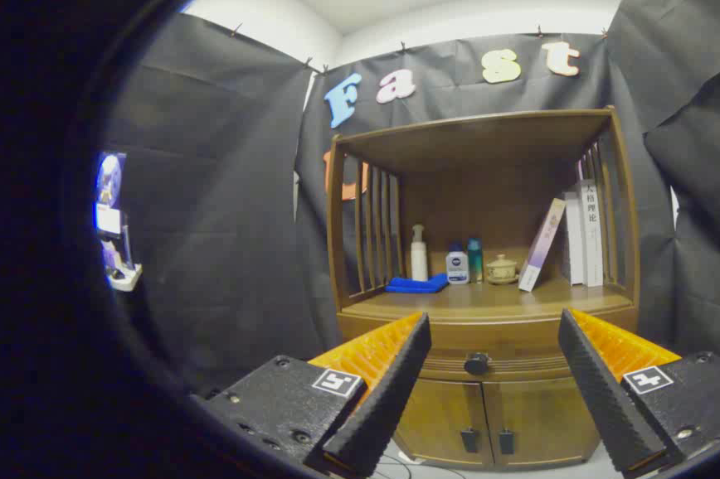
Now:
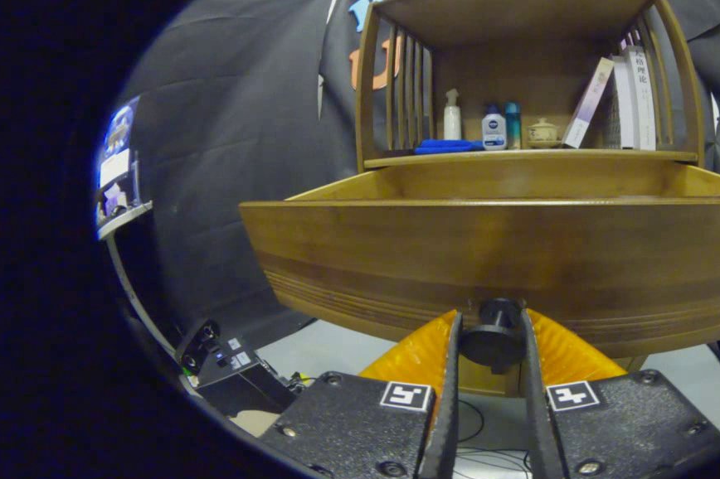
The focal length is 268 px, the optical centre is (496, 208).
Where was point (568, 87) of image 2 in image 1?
[526, 216]
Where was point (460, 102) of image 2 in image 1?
[426, 236]
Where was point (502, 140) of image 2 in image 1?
[465, 275]
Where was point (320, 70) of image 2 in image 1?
[296, 167]
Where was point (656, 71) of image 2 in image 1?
[607, 208]
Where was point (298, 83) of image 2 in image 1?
[274, 177]
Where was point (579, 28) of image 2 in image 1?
[536, 156]
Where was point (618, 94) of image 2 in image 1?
[569, 234]
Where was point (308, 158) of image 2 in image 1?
[286, 258]
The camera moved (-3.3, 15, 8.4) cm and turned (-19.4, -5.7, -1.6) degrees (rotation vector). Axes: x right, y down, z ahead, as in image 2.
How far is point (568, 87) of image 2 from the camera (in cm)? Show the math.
Match in image 1: (526, 216)
Lens distortion: too large to triangulate
Depth ≈ 61.7 cm
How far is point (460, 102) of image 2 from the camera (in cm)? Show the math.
Match in image 1: (426, 236)
Lens distortion: too large to triangulate
Depth ≈ 67.2 cm
